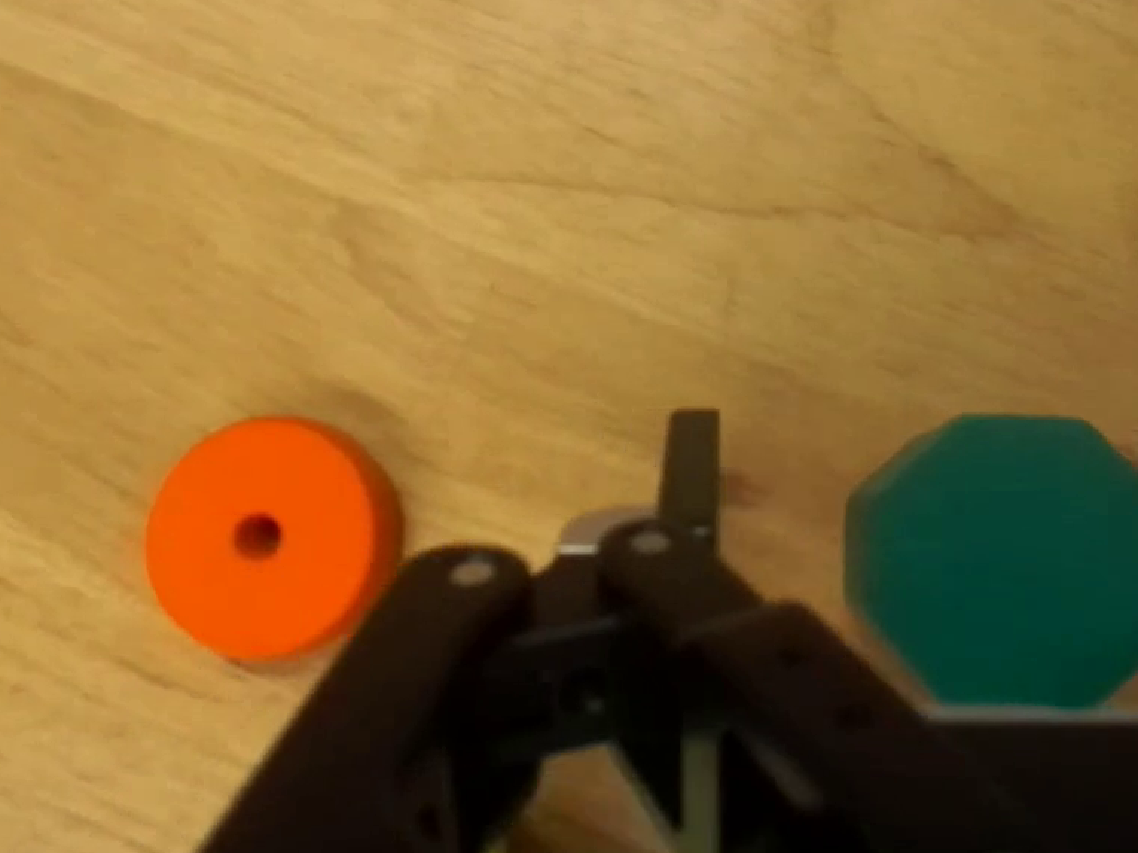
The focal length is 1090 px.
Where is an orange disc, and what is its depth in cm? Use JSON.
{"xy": [274, 532], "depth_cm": 17.2}
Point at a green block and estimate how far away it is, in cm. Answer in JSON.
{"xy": [1007, 520], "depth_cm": 13.3}
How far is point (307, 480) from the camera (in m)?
0.166
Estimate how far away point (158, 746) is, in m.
0.171
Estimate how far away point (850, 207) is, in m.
0.181
